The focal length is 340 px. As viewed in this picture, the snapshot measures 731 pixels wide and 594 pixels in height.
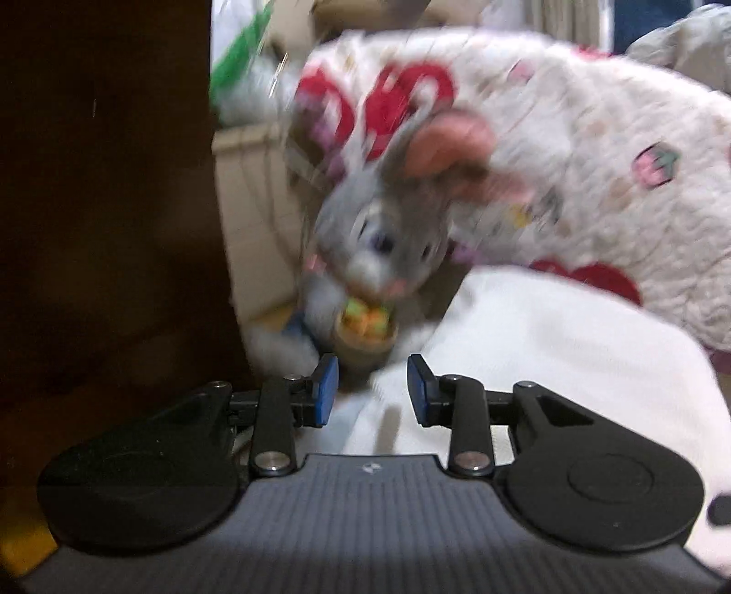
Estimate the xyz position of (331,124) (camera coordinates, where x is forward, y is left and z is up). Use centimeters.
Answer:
(54.8, 6.4, 29.2)

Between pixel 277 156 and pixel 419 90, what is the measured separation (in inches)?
12.46

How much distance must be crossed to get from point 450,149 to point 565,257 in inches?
10.65

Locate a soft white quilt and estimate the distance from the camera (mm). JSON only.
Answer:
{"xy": [593, 151], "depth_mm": 404}

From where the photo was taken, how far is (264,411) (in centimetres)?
8.1

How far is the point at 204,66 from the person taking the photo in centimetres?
21.1

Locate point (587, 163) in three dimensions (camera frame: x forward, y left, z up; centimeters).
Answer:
(41.4, -33.5, 19.4)

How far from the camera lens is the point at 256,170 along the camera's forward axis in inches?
21.48

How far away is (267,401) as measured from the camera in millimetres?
86

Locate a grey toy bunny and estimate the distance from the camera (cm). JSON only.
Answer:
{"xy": [388, 238], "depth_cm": 45.8}

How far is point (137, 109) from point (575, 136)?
0.56m

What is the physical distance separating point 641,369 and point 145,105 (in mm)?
444

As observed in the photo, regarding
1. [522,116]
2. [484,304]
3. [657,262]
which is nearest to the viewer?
[484,304]

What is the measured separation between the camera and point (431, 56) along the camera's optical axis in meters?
0.57

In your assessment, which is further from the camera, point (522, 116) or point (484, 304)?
point (522, 116)

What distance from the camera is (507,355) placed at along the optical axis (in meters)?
0.24

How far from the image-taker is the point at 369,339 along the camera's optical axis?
46.8 centimetres

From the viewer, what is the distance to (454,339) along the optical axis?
266mm

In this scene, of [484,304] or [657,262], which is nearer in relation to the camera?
[484,304]
